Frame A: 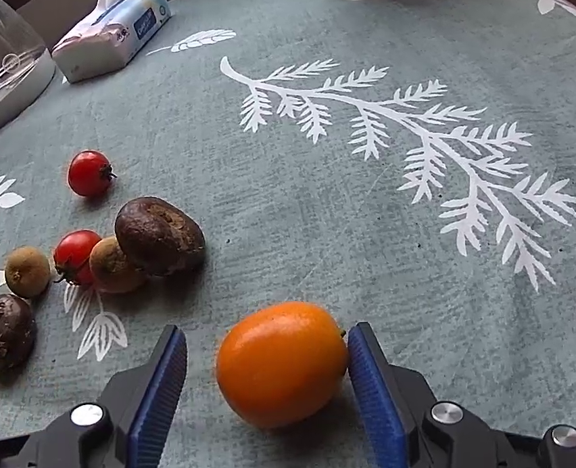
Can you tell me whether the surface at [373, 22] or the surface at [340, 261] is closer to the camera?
the surface at [340, 261]
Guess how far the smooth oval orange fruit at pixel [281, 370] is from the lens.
111 millimetres
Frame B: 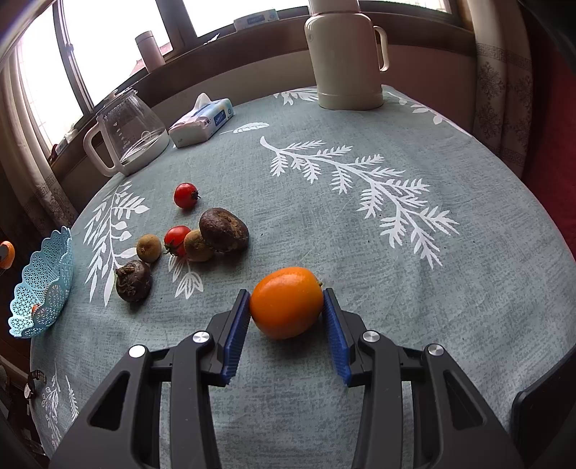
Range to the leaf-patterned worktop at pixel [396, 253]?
137 millimetres
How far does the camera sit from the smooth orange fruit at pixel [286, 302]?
104 millimetres
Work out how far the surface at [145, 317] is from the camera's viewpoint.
153 millimetres
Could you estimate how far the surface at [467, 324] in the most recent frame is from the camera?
91 millimetres
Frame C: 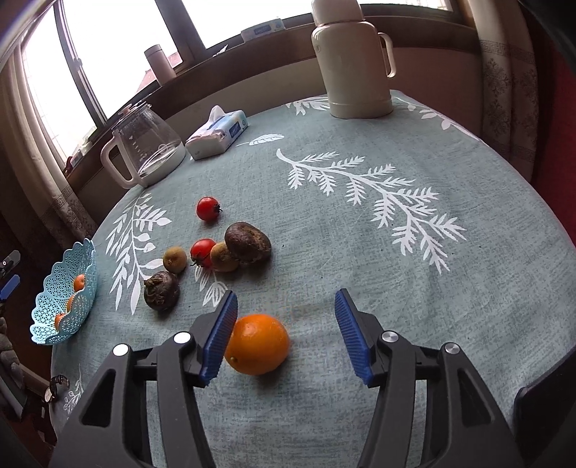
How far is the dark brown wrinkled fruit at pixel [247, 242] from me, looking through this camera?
168 millimetres
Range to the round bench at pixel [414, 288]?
129 millimetres
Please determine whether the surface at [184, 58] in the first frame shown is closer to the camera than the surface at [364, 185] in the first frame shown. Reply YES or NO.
NO
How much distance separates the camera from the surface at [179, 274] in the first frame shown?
180 millimetres
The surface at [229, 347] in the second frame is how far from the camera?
77 millimetres
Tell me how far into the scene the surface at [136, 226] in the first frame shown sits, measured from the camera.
160 millimetres
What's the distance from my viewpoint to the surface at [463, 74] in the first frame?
220 millimetres
